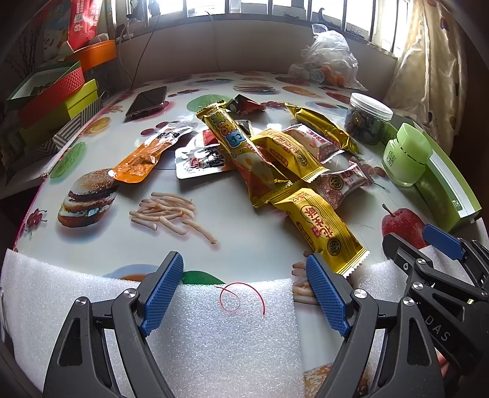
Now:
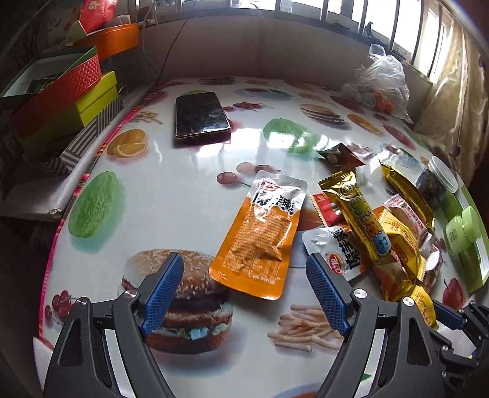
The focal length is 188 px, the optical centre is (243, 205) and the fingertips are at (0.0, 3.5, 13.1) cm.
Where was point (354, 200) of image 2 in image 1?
[213, 114]
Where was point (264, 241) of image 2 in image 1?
[147, 154]
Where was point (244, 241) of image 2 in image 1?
[136, 156]
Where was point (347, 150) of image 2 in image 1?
[245, 99]
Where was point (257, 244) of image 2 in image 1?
[142, 156]
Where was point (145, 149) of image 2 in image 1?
[107, 126]
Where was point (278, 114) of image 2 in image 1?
[209, 92]
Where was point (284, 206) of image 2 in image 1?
[173, 137]
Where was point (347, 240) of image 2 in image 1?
[214, 149]
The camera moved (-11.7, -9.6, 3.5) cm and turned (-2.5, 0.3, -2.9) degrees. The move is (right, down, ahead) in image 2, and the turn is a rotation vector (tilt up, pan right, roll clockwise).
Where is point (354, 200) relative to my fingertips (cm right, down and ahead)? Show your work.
Same point in image 1: (213, 114)
Lens distortion: too large to triangulate
Depth by eye: about 13.6 cm
Right of the camera: about 9.2 cm
Down from the camera: about -0.4 cm
Offset = (right, down, depth) - fingertips = (9.2, -0.4, 13.6) - (0.0, 3.5, 13.1) = (9.2, -3.9, 0.5) cm
Between the fingers? no
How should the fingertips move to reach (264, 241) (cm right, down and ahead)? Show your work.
Same point in image 1: (147, 154)
Lens distortion: too large to triangulate
Depth by eye: about 14.1 cm
Right of the camera = (x - centre x) * depth / focal length = (264 - 243) * 14.1 / 188 = 1.6 cm
Down from the camera = (y - centre y) * depth / focal length = (241 - 205) * 14.1 / 188 = 2.7 cm
Offset = (right, down, depth) - fingertips = (1.6, 2.7, 14.1) - (0.0, 3.5, 13.1) = (1.6, -0.8, 1.0) cm
Between the fingers? maybe
